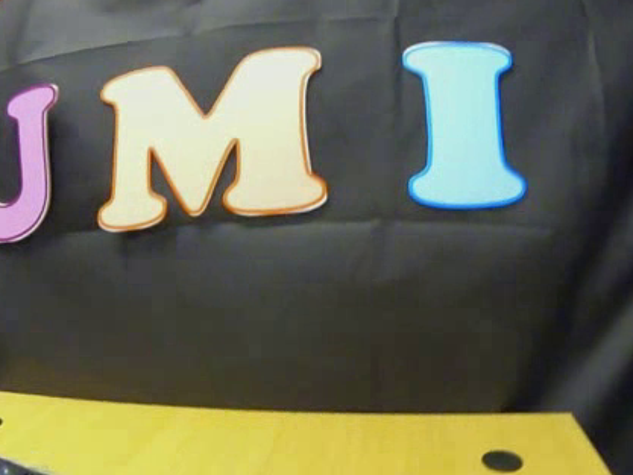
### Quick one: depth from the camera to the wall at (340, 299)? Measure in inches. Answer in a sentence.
Along the camera's viewing axis, the wall at (340, 299) is 28.3 in out.

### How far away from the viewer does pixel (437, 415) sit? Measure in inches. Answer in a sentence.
Relative to the camera, pixel (437, 415) sits at a depth of 25.8 in.

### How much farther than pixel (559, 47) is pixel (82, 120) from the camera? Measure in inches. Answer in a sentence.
The depth gap between pixel (559, 47) and the farther pixel (82, 120) is 4.1 in.

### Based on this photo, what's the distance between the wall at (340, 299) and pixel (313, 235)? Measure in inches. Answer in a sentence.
The distance separating the wall at (340, 299) and pixel (313, 235) is roughly 4.6 in.

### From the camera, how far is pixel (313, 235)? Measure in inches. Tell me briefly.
The range from the camera to pixel (313, 235) is 28.6 in.

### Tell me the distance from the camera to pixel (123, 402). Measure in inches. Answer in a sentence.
Seen from the camera, pixel (123, 402) lies at a depth of 30.7 in.

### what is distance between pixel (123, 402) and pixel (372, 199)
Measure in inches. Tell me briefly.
The distance of pixel (123, 402) from pixel (372, 199) is about 23.0 in.

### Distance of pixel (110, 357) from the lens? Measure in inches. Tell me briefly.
Pixel (110, 357) sits 30.6 in from the camera.

